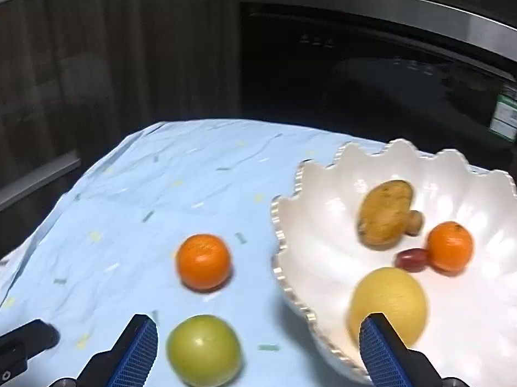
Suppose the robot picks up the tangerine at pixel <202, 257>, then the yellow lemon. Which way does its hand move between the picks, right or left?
right
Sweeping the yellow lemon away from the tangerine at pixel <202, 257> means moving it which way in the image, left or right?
right
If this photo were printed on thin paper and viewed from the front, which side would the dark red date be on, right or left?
right
